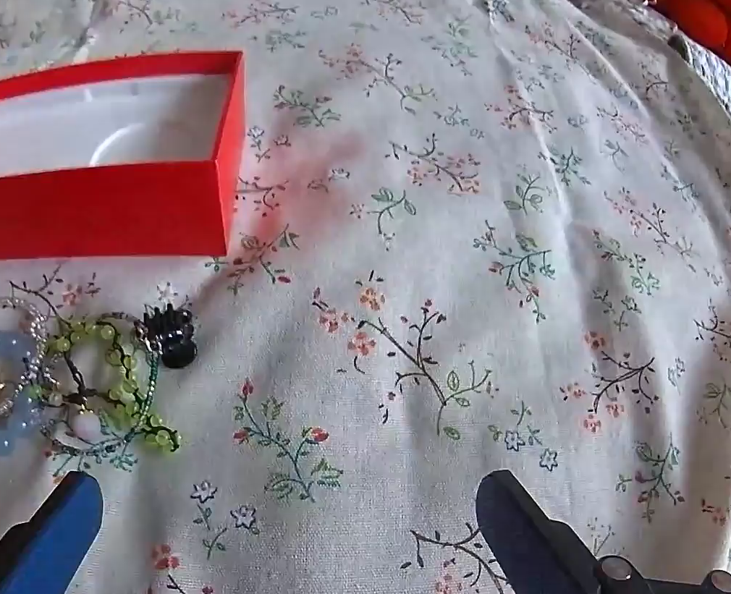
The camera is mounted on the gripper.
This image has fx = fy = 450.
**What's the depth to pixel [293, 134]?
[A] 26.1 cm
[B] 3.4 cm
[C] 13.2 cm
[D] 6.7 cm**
[A] 26.1 cm

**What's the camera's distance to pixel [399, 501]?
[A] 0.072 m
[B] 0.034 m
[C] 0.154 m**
[C] 0.154 m

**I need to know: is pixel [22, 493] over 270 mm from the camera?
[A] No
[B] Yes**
[A] No

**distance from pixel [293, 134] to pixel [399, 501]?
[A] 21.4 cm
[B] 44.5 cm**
[A] 21.4 cm

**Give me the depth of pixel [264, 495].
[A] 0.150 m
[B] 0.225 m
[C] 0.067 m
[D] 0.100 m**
[A] 0.150 m

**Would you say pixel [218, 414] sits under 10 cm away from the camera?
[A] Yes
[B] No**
[B] No

